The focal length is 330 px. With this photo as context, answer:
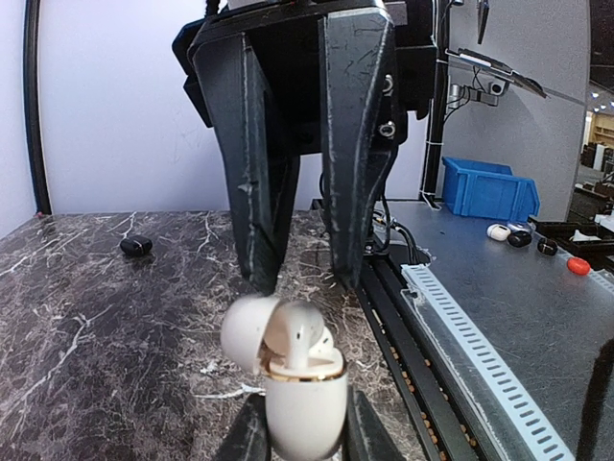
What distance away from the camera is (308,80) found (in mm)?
115

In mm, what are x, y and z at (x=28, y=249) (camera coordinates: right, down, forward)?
(-514, 32, 478)

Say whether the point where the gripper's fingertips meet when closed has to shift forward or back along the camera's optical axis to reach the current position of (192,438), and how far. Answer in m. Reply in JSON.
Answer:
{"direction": "forward", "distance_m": 0.117}

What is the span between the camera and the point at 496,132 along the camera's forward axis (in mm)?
931

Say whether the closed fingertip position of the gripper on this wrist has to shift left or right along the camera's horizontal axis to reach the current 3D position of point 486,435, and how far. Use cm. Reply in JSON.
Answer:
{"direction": "right", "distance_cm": 15.2}

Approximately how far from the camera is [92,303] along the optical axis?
1.166 ft

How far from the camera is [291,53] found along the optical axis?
0.333ft

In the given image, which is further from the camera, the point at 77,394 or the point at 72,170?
the point at 72,170

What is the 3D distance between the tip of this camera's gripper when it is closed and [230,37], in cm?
12.0

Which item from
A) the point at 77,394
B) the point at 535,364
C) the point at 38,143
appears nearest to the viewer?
the point at 77,394

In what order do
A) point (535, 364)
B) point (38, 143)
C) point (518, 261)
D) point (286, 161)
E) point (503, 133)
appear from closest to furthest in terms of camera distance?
point (286, 161) < point (535, 364) < point (518, 261) < point (38, 143) < point (503, 133)

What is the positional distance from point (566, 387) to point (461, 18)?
0.94 metres

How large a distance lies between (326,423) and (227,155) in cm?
7.4

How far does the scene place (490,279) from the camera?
440mm

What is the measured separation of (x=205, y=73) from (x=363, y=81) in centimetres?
5.0

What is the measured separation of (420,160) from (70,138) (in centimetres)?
88.2

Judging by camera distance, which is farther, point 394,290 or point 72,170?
point 72,170

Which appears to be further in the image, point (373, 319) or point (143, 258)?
point (143, 258)

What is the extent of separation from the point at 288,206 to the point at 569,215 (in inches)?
61.07

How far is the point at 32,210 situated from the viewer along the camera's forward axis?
662 millimetres

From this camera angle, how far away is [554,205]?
1.08 metres

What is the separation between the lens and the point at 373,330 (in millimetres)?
346

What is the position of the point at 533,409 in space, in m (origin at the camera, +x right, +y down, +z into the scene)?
(0.215, 0.162, 0.218)

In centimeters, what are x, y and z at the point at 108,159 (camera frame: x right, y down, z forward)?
(-46.1, -17.5, 69.5)

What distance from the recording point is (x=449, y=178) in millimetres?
747

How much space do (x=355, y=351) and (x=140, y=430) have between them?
0.21m

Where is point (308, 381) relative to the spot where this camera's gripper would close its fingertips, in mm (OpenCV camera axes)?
(0, -19, -20)
